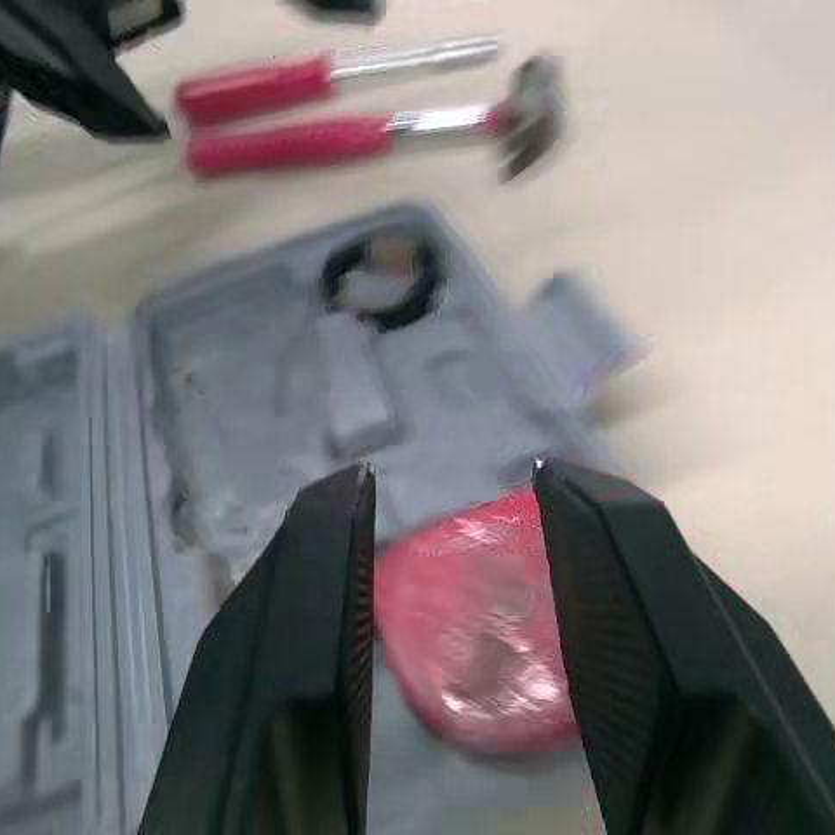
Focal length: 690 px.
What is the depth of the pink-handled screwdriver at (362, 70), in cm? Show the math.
True span ≈ 17.5 cm
Endpoints: (177, 106), (497, 44)
Span in pixels = √((497 - 177)² + (106 - 44)²) = 326 px
Distance = focal length × true span / span in pixels = 690 × 17.5 / 326 = 37.0 cm
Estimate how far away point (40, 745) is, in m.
0.161
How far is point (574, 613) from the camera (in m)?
0.083
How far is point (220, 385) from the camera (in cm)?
23.2
